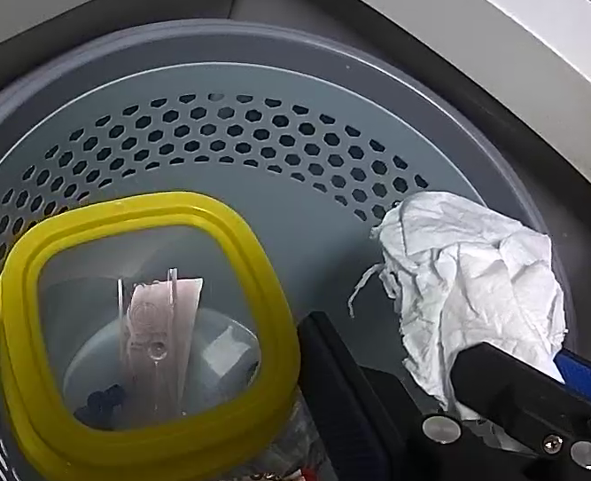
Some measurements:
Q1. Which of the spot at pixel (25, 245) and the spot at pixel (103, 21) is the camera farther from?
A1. spot at pixel (103, 21)

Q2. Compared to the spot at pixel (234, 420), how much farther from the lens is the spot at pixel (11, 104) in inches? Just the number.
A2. 2.6

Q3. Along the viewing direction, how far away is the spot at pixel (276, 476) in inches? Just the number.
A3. 12.8

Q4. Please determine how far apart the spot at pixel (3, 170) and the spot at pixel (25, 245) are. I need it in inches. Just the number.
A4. 3.9

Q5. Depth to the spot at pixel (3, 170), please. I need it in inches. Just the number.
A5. 7.3

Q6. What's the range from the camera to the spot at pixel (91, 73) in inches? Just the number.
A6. 7.9

